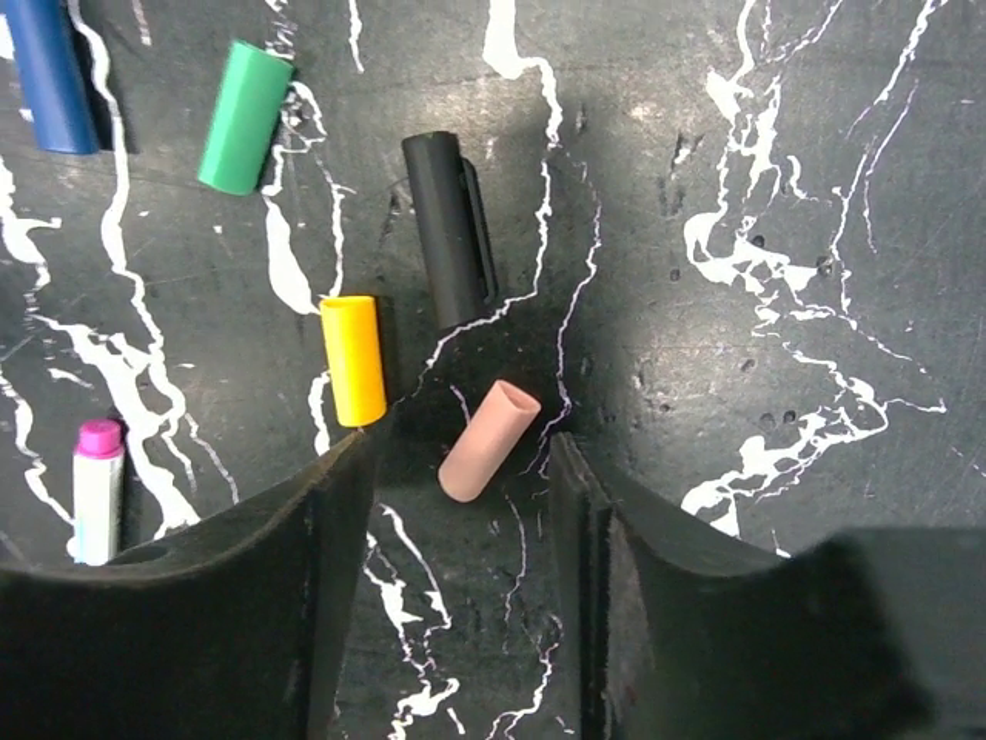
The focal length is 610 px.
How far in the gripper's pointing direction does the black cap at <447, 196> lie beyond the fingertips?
The black cap at <447, 196> is 2.9 cm ahead.
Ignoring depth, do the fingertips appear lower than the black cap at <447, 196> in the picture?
Yes.
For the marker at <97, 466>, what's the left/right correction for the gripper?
9.8 cm left, more or less.
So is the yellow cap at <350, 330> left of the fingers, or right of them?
I'm going with left.
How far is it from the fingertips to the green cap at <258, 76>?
About 9.2 cm.
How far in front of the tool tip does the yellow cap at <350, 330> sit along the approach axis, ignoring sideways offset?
Still 1.6 cm.
